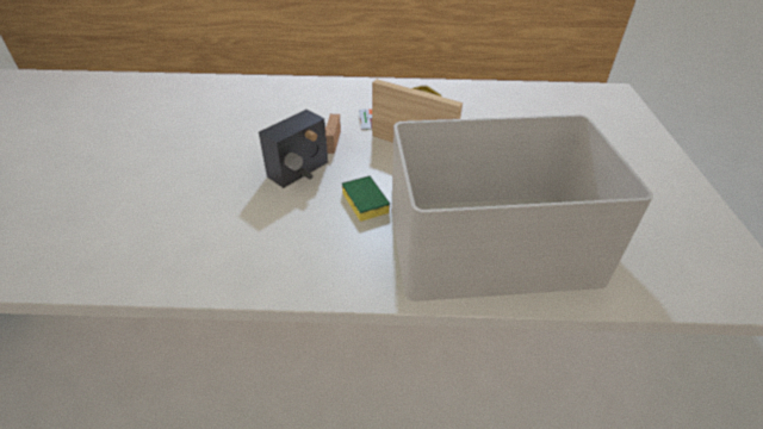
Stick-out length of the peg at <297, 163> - 2.1 centimetres
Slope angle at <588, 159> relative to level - 90°
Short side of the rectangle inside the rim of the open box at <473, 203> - 22.8 centimetres
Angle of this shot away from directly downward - 48°
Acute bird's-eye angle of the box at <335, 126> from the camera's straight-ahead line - 4°
